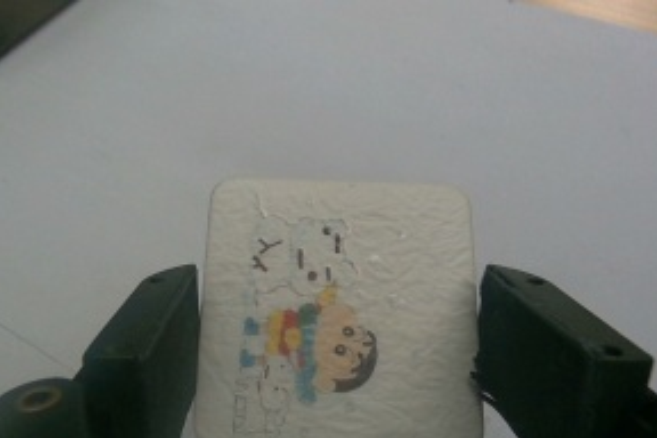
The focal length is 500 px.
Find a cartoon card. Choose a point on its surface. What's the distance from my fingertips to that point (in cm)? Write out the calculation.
Where the fingertips would meet: pixel (335, 302), depth: about 11.2 cm
Cartoon card: pixel (338, 343), depth: about 9.2 cm
Forward = object depth - fingertip depth = 9.2 - 11.2 = -2.0 cm
Right of the fingertips: about -0.1 cm
Down from the fingertips: about 0.7 cm
Total distance = sqrt(forward^2 + right^2 + down^2) = sqrt((-2.0)^2 + (-0.1)^2 + 0.7^2) = 2.1 cm
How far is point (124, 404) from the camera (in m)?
0.07
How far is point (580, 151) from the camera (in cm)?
22.1
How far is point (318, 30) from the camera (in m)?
0.28
